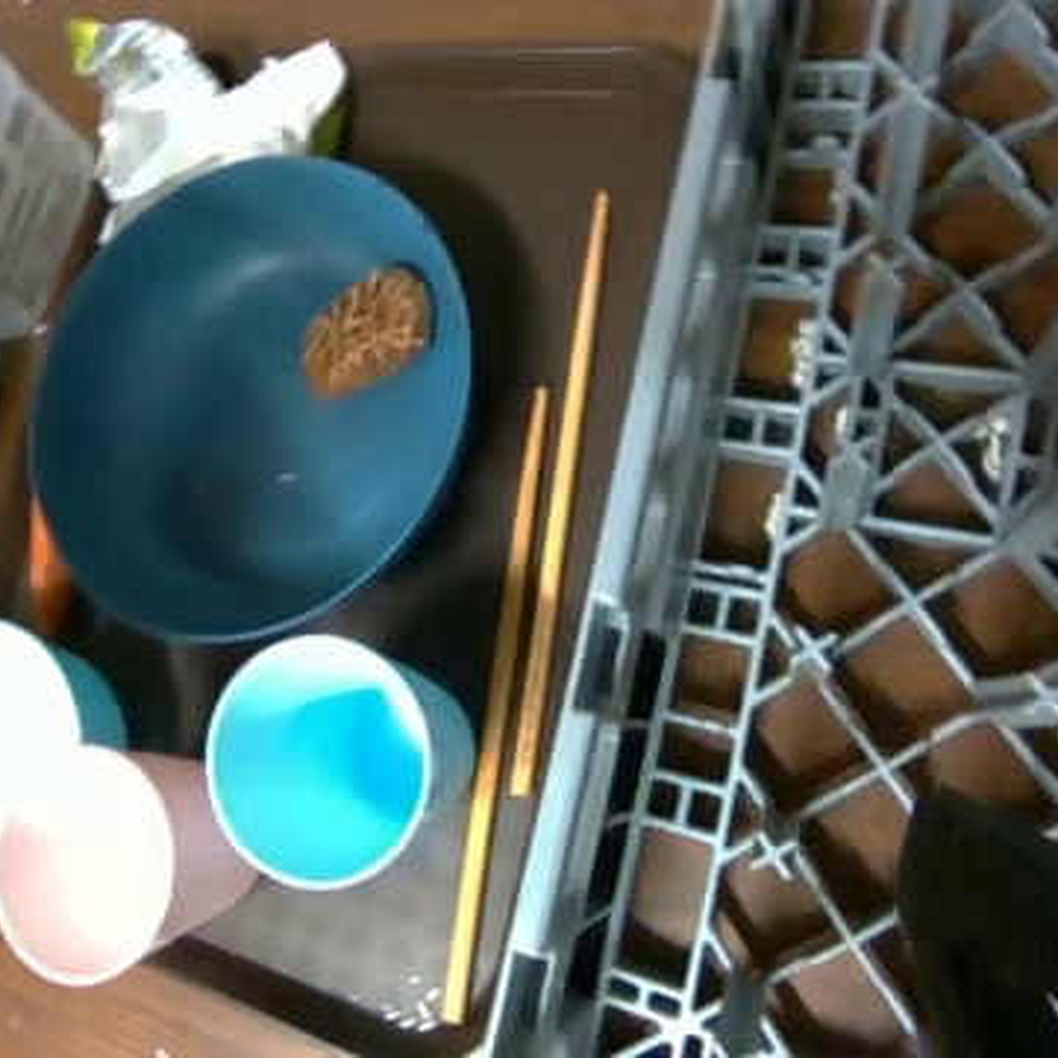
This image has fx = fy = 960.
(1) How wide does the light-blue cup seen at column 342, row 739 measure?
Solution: Somewhere near 8.0cm.
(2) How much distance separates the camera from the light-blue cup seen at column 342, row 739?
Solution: Roughly 35.1cm from the viewpoint.
